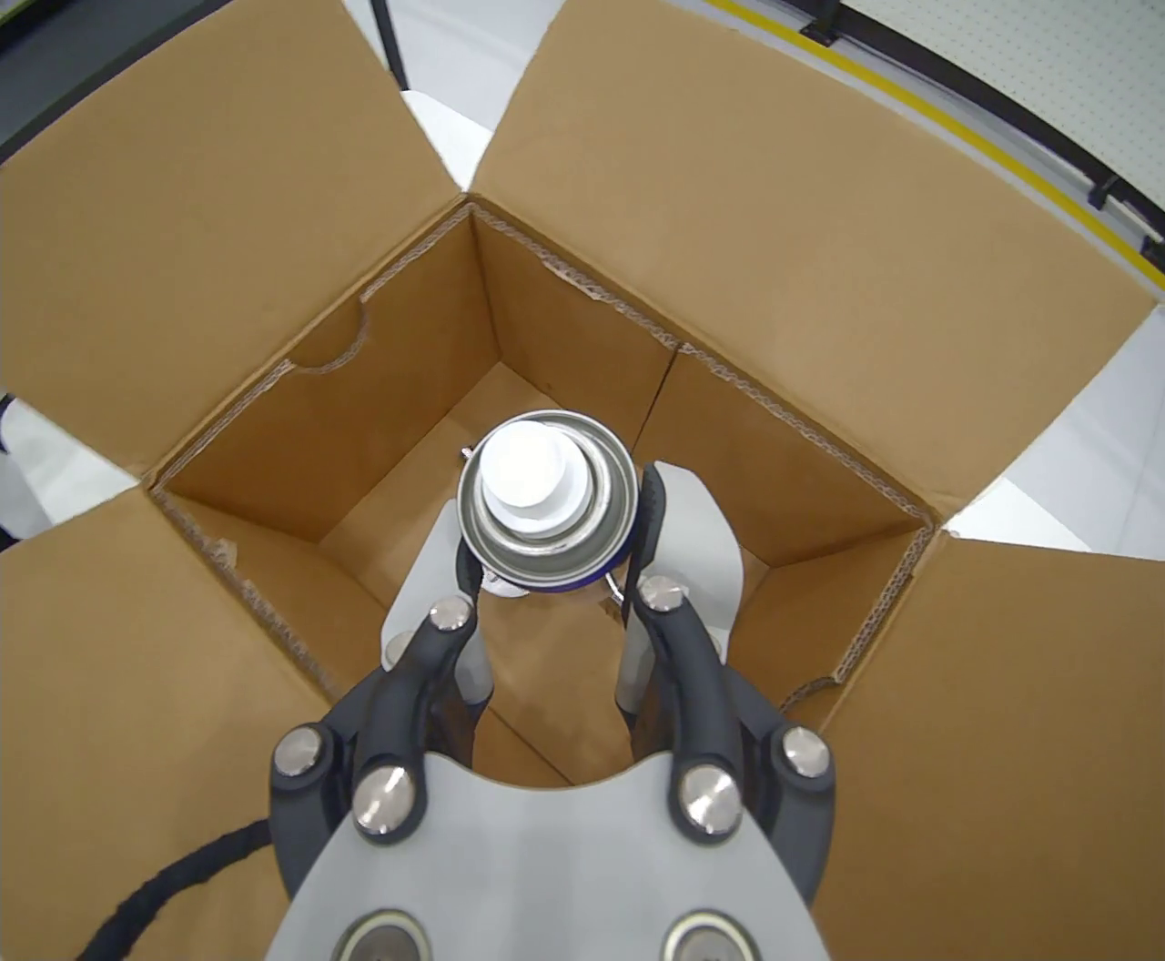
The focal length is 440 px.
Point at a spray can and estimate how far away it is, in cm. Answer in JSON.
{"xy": [546, 510], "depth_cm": 9.5}
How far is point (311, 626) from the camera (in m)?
0.210
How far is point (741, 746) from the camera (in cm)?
6.4
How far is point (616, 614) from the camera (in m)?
0.329
